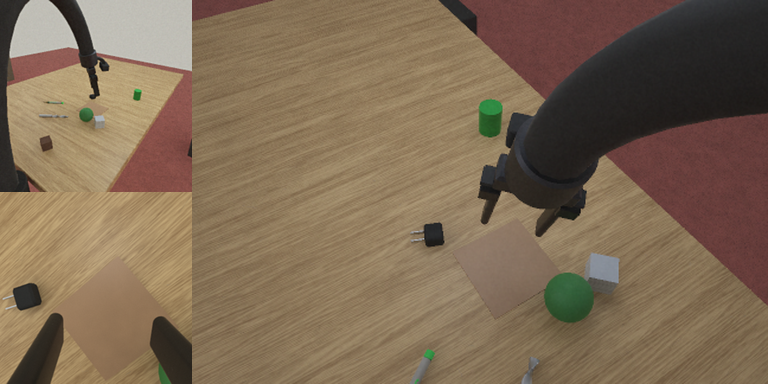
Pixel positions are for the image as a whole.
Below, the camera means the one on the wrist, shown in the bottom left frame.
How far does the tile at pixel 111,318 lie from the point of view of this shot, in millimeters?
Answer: I'd estimate 183 millimeters.
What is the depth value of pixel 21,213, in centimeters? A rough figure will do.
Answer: Depth: 20 centimeters.
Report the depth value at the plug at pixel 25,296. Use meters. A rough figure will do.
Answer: The camera is 0.18 meters from the plug at pixel 25,296.
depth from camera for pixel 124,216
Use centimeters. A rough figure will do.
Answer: 18 centimeters.
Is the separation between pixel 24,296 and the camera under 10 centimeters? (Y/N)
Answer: N.
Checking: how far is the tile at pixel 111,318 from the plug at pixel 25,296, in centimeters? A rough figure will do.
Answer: They're about 10 centimeters apart.
